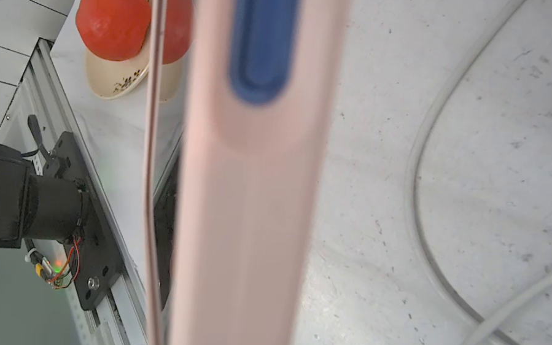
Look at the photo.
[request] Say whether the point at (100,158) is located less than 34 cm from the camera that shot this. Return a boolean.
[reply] false
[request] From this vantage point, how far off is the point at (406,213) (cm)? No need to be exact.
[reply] 26 cm
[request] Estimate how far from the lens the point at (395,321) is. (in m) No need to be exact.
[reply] 0.25 m
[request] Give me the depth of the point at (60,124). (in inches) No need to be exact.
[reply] 20 in
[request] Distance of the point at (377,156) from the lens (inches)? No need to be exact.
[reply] 11 in
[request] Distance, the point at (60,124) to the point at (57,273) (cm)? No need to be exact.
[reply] 18 cm
